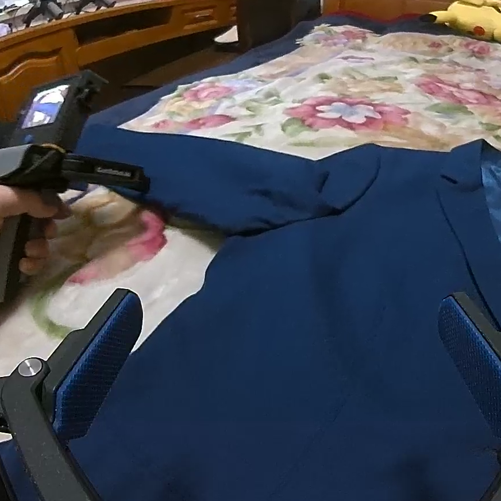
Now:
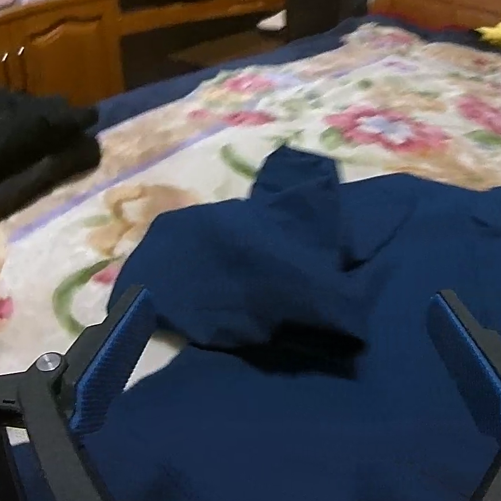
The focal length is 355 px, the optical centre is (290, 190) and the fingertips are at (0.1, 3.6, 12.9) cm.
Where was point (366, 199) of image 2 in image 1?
[332, 172]
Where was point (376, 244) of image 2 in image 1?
[345, 204]
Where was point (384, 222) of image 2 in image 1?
[351, 189]
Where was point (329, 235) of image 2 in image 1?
[297, 208]
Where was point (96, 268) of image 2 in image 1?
[69, 272]
